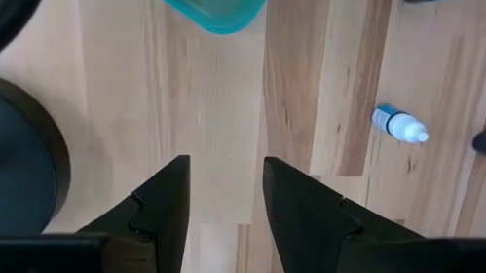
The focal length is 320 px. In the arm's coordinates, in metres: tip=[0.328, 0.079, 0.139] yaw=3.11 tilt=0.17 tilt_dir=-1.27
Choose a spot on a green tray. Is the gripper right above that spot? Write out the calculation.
Green tray: pixel (222, 2)
Spot straight below the gripper: (227, 109)
Offset right in the picture ≈ -0.004 m
Offset up in the picture ≈ 0.079 m
Picture right, in the arm's axes = (cos(yaw), sin(yaw)) = (cos(3.11), sin(3.11)) = (-1.000, 0.032)
Picture up, in the arm's axes = (-sin(yaw), cos(yaw)) = (-0.032, -1.000)
Move = offset right · picture right + offset up · picture up = -0.004 · (-1.000, 0.032) + 0.079 · (-0.032, -1.000) = (0.001, -0.079) m
Target = tip + move = (0.328, 0.079) + (0.001, -0.079) = (0.329, 0.000) m
Length of the move = √(0.001² + (-0.079)²) = 0.079 m
Lined up (within 0.02 m)? 0.079 ≥ 0.02, so no
